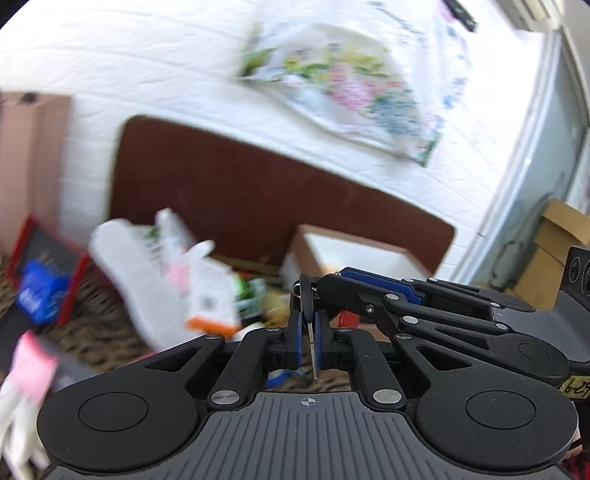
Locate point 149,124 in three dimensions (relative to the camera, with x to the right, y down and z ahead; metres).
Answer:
(-0.253, -0.204, 0.359)

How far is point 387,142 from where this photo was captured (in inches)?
20.86

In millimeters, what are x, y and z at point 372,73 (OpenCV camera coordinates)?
(117, -313, 405)

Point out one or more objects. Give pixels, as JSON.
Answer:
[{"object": "key", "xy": [312, 345]}]

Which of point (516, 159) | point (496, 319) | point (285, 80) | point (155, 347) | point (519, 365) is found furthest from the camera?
point (516, 159)

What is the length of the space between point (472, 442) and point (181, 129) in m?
0.48

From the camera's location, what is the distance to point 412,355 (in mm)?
76

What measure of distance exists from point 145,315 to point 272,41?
1.373 ft

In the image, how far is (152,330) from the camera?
0.879 feet

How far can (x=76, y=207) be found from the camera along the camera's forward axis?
1.225 ft

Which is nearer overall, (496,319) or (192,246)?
(496,319)

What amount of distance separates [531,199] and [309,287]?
129.5 cm

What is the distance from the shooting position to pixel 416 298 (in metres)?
0.17

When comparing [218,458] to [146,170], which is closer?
[218,458]

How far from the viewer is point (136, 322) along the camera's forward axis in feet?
0.86

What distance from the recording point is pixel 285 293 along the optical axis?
532 millimetres

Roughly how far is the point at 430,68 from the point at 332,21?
24.0 centimetres

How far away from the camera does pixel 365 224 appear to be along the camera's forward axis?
60.4cm
